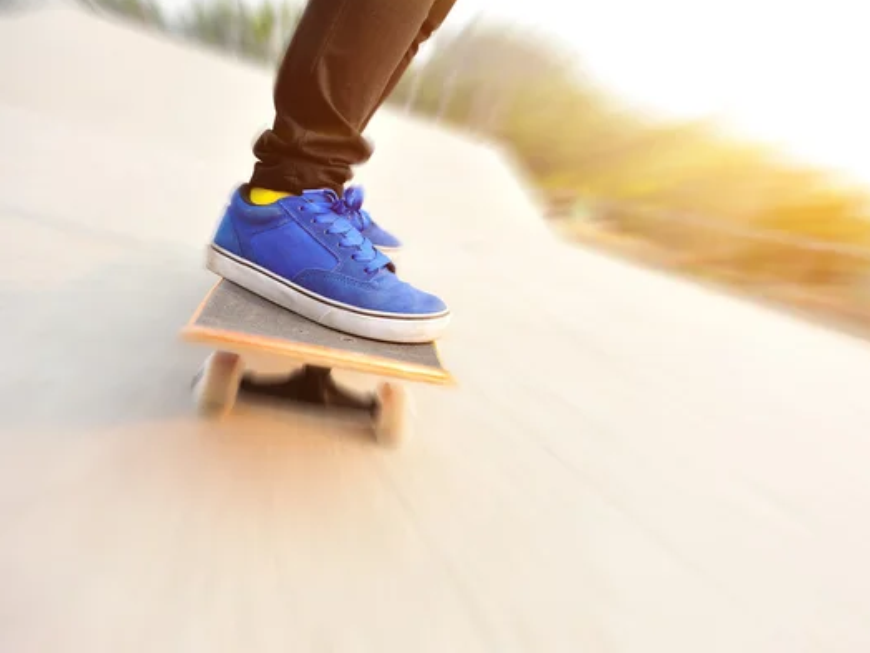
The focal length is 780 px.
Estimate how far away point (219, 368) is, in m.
0.628
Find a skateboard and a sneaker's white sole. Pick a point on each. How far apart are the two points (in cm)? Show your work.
Skateboard: at (307, 346), depth ≈ 57.2 cm
Sneaker's white sole: at (324, 306), depth ≈ 61.9 cm
Difference across the image ≈ 3.0 cm
Depth difference = 61.9 - 57.2 = 4.7 cm
Total distance = √(difference across the image² + depth difference²) = √(3.0² + 4.7²) = 5.6 cm
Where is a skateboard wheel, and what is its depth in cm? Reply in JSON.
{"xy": [218, 384], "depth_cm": 61.5}
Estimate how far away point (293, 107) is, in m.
0.635
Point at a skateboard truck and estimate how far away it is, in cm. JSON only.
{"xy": [298, 389], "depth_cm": 67.3}
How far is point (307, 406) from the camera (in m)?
0.650
